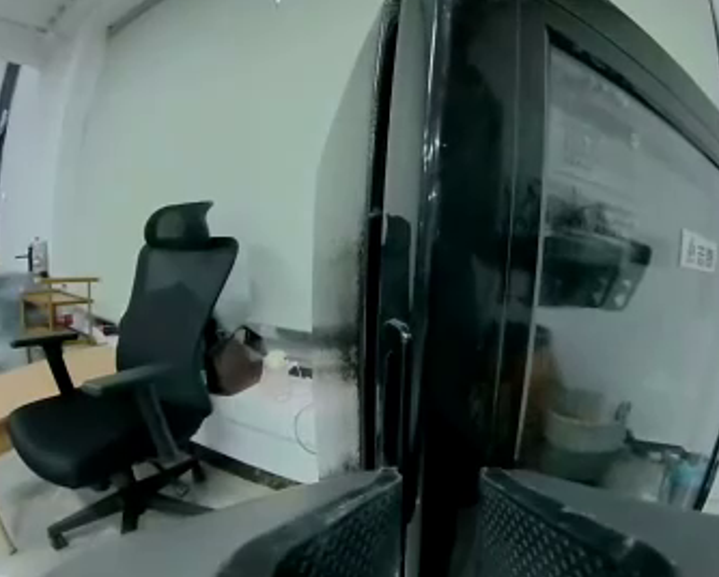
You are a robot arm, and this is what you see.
Q: Is the black office chair at 143,380 at less than 1000 mm from the camera? Return a boolean.
A: True
Q: Please tell me the depth of the point at 143,392 as seen from the camera. Give it in mm.
A: About 743 mm from the camera.
Q: distance camera the point at 313,181
Give it in mm.
A: Looks like 1212 mm.
